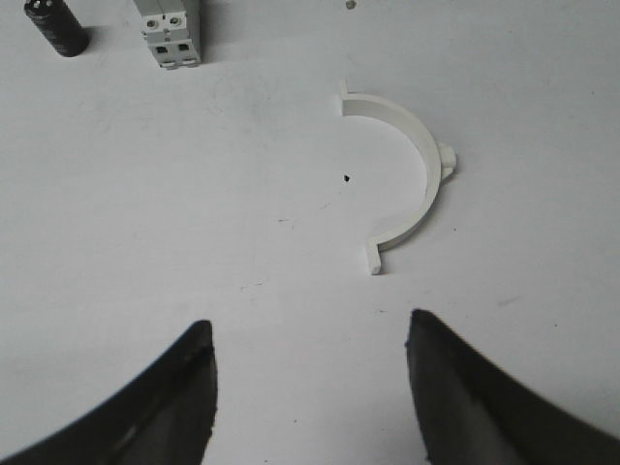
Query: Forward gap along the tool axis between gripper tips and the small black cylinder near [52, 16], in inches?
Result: 12.0 in
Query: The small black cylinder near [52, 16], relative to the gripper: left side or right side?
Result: left
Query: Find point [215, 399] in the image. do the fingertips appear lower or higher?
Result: higher
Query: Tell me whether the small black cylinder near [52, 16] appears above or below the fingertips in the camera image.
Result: above
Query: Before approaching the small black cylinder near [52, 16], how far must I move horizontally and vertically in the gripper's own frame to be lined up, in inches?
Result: left: 8.0 in, then up: 3.5 in
